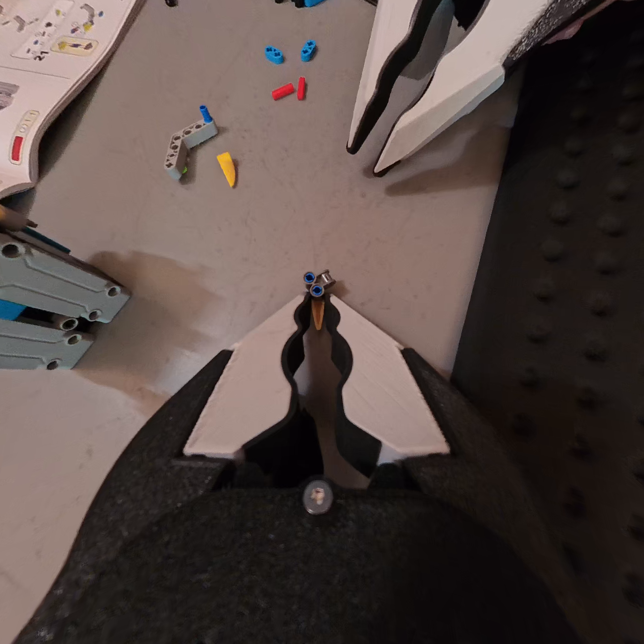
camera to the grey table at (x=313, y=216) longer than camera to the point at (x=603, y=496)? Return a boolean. true
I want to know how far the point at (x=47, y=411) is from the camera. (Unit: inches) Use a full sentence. The point at (x=47, y=411) lies at roughly 5.9 in from the camera.
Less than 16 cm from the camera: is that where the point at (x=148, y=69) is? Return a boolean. false
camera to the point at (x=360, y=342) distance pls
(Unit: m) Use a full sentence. The point at (x=360, y=342) lies at roughly 0.099 m from the camera.
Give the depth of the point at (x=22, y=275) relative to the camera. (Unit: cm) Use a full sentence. Looking through the camera, the point at (x=22, y=275) is about 11.2 cm away.
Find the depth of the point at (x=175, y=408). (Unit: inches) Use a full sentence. The point at (x=175, y=408) appears at a camera distance of 2.9 in.
